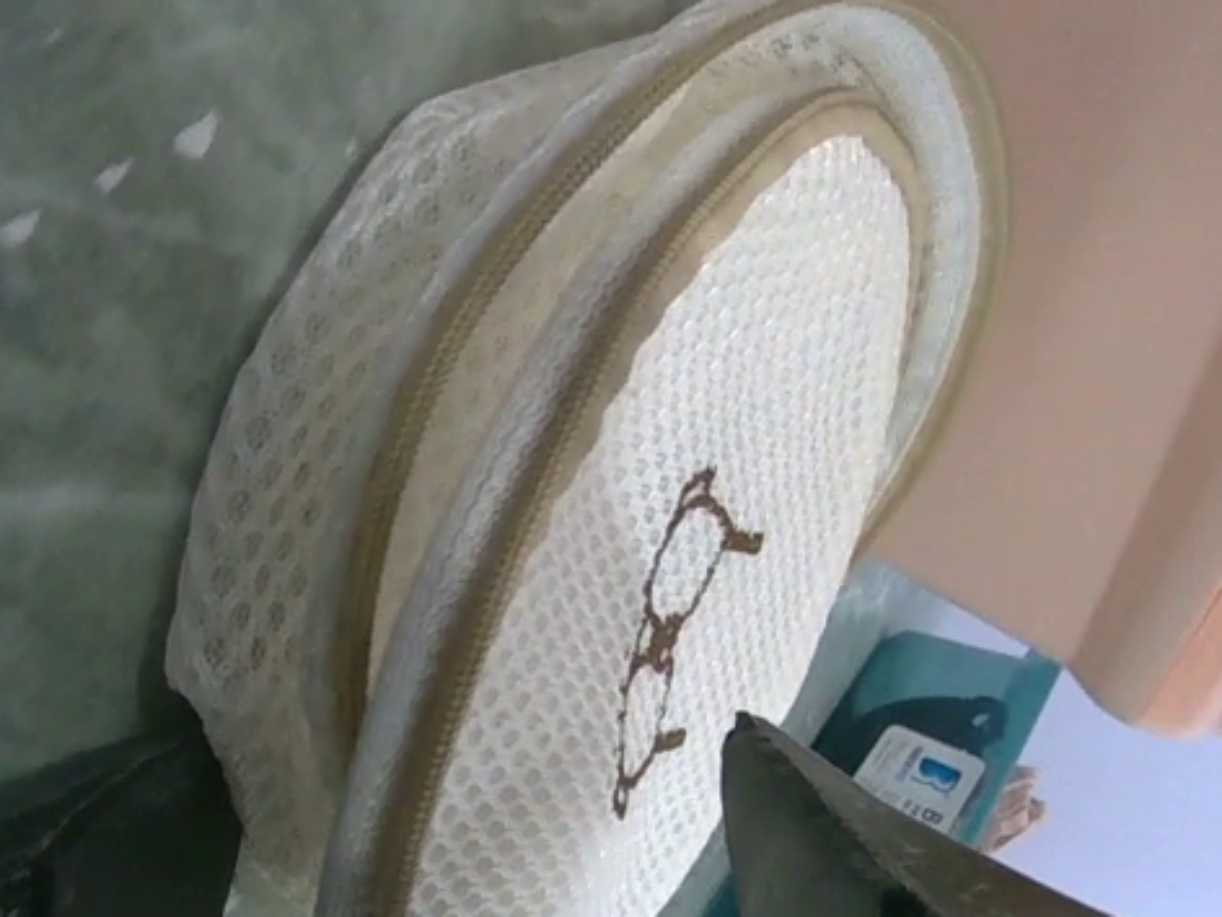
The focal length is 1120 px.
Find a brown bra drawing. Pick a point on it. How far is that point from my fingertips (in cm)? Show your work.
Where the fingertips would meet: pixel (471, 731), depth ≈ 14.9 cm
Brown bra drawing: pixel (700, 509), depth ≈ 17.0 cm
Forward = object depth − fingertip depth = 17.0 − 14.9 = 2.1 cm
Right of the fingertips ≈ 3.4 cm
Down from the fingertips ≈ -3.1 cm
Straight-line distance = √(forward² + right² + down²) = √(2.1² + 3.4² + (-3.1)²) = 5.1 cm
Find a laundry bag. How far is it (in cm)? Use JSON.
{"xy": [591, 392], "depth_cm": 10.8}
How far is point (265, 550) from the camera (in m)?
0.120
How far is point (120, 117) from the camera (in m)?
0.100
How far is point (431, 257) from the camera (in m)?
0.115
